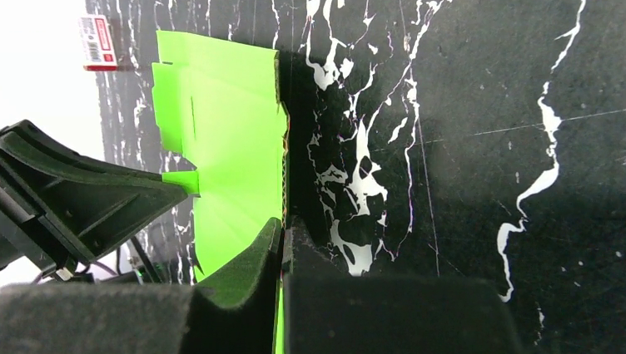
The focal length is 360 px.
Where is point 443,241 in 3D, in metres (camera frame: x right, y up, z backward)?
(0.046, -0.023, -0.127)

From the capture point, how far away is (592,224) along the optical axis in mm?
93

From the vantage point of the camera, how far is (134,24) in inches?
14.51

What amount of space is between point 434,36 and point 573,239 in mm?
72

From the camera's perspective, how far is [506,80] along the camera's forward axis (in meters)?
0.103

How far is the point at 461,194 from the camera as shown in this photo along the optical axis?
119 millimetres

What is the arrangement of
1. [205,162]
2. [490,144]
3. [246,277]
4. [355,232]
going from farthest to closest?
[205,162] > [355,232] > [490,144] > [246,277]

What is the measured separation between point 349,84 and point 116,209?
0.198m

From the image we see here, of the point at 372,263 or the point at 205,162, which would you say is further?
the point at 205,162

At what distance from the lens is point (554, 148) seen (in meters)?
0.096

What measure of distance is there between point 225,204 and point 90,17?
1.197ft

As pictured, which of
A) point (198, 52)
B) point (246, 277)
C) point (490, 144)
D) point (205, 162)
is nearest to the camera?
point (246, 277)

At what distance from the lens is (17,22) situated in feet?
1.725

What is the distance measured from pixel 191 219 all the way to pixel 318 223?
0.190 meters

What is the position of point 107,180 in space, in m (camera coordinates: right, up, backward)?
(-0.144, -0.003, -0.247)

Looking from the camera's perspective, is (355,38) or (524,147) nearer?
(524,147)

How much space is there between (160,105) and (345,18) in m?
0.199

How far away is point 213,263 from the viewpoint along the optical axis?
11.51 inches

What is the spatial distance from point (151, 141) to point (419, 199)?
0.342 m

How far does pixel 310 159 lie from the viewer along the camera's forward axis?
0.178 m

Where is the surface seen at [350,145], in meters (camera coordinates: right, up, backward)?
(0.016, 0.014, -0.155)

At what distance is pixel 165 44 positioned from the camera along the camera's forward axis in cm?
27.8
